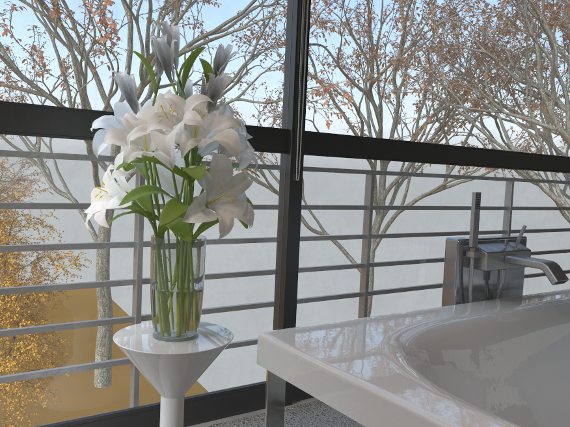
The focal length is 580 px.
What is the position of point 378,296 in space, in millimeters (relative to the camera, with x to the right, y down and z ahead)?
(590, 526, 3634)

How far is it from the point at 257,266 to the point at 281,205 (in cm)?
156

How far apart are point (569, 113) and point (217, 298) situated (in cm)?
1192

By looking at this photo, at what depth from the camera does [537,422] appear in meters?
1.72

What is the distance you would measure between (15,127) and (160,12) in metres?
13.1

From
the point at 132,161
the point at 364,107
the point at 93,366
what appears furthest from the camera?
the point at 93,366

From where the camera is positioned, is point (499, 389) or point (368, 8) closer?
point (499, 389)

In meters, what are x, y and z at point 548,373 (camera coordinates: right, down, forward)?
(0.85, 0.51, 1.83)

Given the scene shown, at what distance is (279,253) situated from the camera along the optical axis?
16.0 feet

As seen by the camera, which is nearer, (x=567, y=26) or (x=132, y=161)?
(x=132, y=161)

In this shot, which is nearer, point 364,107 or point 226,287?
point 226,287

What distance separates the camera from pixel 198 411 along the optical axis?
2.08 m

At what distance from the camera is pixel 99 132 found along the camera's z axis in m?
1.52

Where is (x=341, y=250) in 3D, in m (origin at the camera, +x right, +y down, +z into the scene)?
(1.69, 1.10, 17.13)

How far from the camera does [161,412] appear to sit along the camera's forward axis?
1.52m

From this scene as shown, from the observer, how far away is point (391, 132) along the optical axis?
16696 mm

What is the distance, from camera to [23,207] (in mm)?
4997

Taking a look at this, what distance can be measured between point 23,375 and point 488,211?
406 cm

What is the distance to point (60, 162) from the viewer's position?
3368mm

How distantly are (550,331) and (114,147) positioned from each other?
13247mm

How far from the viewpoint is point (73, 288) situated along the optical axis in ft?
16.4

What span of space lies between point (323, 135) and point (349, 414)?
1.32 metres

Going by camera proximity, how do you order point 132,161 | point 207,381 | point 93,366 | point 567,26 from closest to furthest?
point 132,161 → point 207,381 → point 93,366 → point 567,26
